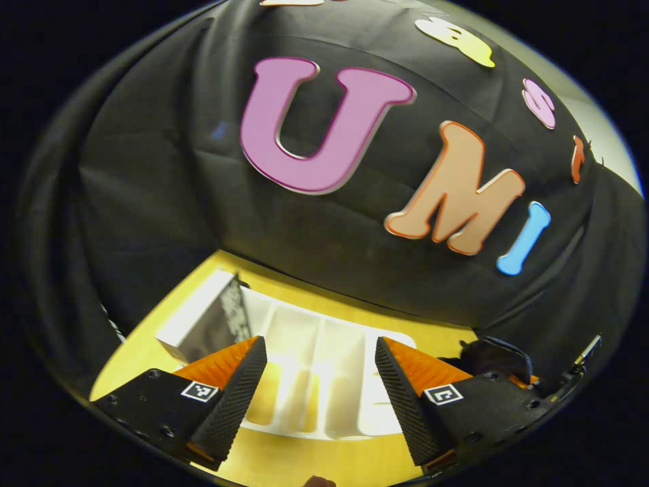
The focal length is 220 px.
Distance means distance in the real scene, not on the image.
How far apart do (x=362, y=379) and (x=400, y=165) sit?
0.415 m

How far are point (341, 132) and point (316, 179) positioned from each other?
0.368ft

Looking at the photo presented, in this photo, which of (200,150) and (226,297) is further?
(200,150)

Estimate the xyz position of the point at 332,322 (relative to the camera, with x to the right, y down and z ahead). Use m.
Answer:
(0.011, 0.132, 0.298)

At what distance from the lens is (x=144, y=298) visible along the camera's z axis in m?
0.465

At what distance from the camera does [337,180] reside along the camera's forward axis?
0.392m

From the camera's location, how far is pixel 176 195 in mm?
433

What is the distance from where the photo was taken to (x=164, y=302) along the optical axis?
36.2 cm

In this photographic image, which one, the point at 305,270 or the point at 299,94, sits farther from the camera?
the point at 305,270

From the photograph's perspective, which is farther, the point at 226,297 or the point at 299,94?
the point at 299,94

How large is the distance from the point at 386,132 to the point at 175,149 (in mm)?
459

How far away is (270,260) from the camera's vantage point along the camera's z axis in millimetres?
562

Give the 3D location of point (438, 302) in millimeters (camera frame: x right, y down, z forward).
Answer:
(338, 195, 557)

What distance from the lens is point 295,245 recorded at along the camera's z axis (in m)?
0.507

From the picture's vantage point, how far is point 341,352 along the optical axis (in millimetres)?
330

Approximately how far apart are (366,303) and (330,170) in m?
0.468

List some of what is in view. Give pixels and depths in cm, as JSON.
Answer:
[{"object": "book", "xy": [218, 325], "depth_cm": 21.7}, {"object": "white tray", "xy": [326, 352], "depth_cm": 33.3}]

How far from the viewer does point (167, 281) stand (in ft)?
1.725
